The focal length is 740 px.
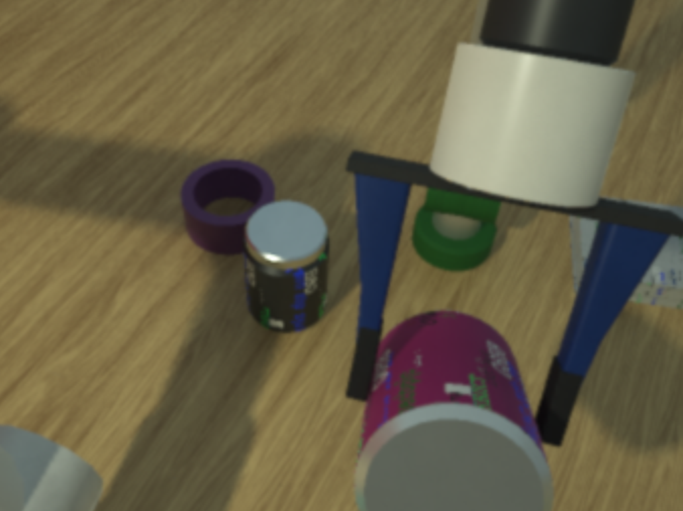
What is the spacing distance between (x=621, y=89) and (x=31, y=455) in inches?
15.07

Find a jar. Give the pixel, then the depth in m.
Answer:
[285, 265], 0.658 m

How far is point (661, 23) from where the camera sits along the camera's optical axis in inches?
44.86

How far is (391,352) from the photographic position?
13.58 inches

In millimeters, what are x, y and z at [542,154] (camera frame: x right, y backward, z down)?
(70, -265, -35)

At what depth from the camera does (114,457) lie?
2.105ft

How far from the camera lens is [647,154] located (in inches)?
37.14

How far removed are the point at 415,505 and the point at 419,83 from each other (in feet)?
2.662

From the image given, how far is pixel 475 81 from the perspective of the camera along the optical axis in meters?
0.270

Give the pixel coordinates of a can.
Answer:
(451, 449)

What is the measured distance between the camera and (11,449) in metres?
0.440

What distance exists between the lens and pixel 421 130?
0.955m

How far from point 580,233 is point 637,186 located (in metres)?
0.150

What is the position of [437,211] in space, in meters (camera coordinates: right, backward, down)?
(0.096, -0.755, -0.045)

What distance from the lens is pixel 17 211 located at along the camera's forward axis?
0.829 metres
